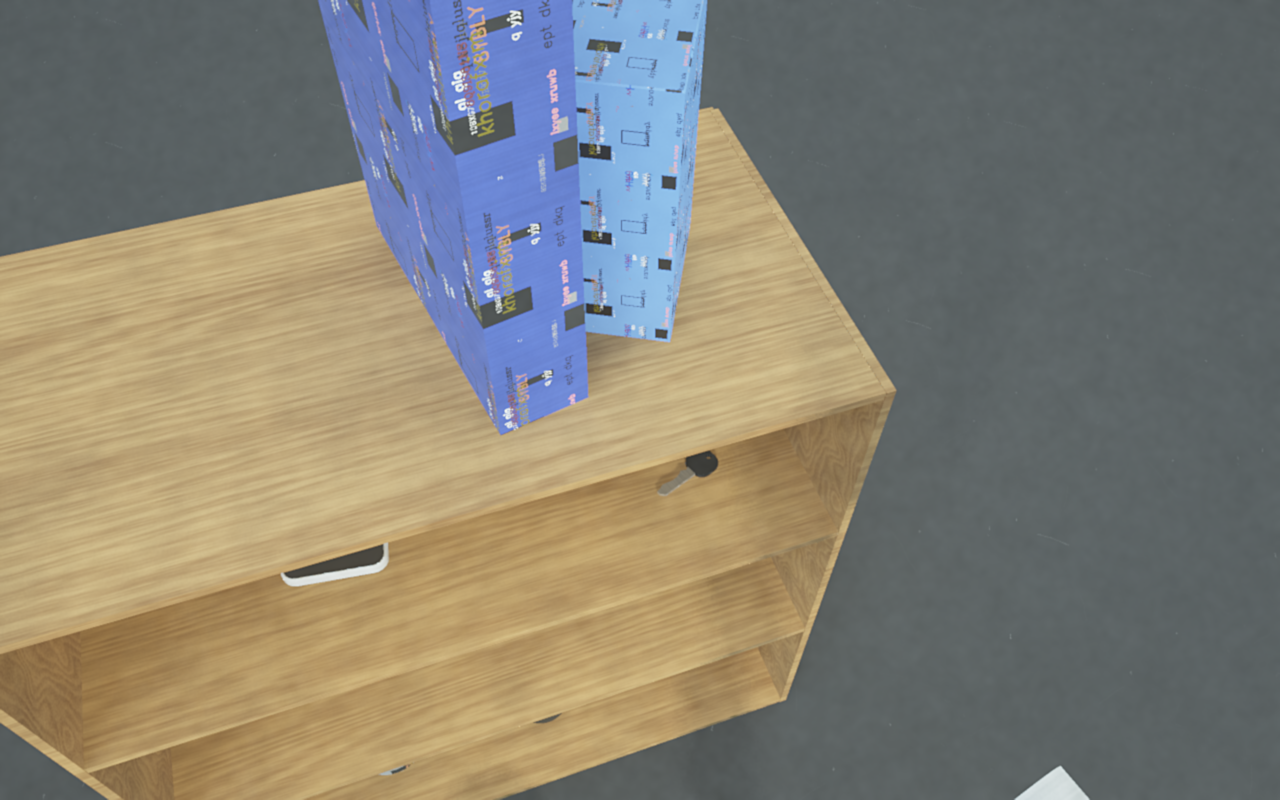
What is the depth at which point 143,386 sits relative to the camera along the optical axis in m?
0.57

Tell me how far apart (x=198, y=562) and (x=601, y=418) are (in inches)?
8.57

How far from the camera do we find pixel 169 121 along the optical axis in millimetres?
1457

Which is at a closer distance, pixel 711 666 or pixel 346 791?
pixel 346 791

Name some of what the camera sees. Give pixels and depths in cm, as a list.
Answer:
- key (693, 469): 72.5 cm

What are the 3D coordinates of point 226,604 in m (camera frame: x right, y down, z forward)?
(-0.269, 0.133, 0.660)

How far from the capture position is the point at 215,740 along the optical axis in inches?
30.07

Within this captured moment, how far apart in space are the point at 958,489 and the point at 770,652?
30.8 centimetres

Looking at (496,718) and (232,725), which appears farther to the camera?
(496,718)

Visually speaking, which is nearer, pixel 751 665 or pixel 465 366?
pixel 465 366

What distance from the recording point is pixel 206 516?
51.9 cm

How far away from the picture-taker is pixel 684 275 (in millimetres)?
627

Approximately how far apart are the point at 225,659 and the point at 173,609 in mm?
54

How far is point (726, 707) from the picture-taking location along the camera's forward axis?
94.7cm

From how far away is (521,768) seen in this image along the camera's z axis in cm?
91.0

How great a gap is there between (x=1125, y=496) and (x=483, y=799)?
2.425ft

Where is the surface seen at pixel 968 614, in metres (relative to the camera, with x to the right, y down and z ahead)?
(0.329, 0.215, 1.014)

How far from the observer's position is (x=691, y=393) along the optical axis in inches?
22.51
